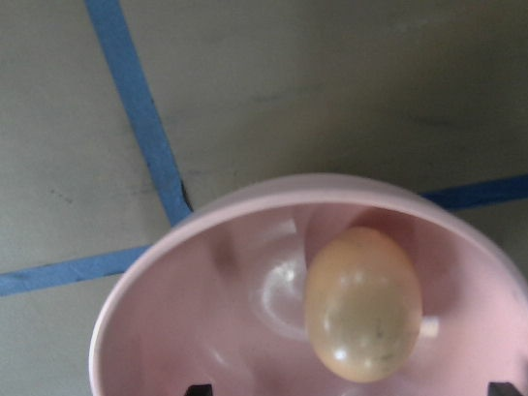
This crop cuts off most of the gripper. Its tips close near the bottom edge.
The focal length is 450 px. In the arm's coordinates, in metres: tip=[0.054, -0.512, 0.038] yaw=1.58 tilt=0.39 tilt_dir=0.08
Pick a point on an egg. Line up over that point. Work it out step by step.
Egg: at (362, 295)
Going straight down, the gripper lands at: (346, 387)
Error right in the image ≈ 0.004 m
Error up in the image ≈ 0.038 m
Image right, in the arm's axes = (cos(yaw), sin(yaw)) = (cos(1.58), sin(1.58)) = (-0.009, 1.000)
Image up, in the arm's axes = (-sin(yaw), cos(yaw)) = (-1.000, -0.009)
Move = error right · image right + error up · image up = 0.004 · (-0.009, 1.000) + 0.038 · (-1.000, -0.009) = (-0.038, 0.004) m
New position = tip + move = (0.054, -0.512) + (-0.038, 0.004) = (0.016, -0.508) m
Distance to move = √((-0.038)² + 0.004²) = 0.038 m
Already lined up (within 0.02 m)? 0.038 ≥ 0.02, so no
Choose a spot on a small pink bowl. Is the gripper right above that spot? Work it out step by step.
Small pink bowl: at (205, 310)
Going straight down, the gripper lands at: (346, 387)
Error right in the image ≈ -0.052 m
Error up in the image ≈ 0.022 m
Image right, in the arm's axes = (cos(yaw), sin(yaw)) = (cos(1.58), sin(1.58)) = (-0.009, 1.000)
Image up, in the arm's axes = (-sin(yaw), cos(yaw)) = (-1.000, -0.009)
Move = error right · image right + error up · image up = -0.052 · (-0.009, 1.000) + 0.022 · (-1.000, -0.009) = (-0.022, -0.052) m
New position = tip + move = (0.054, -0.512) + (-0.022, -0.052) = (0.032, -0.564) m
Distance to move = √((-0.022)² + (-0.052)²) = 0.056 m
Lined up (within 0.02 m)? 0.056 ≥ 0.02, so no
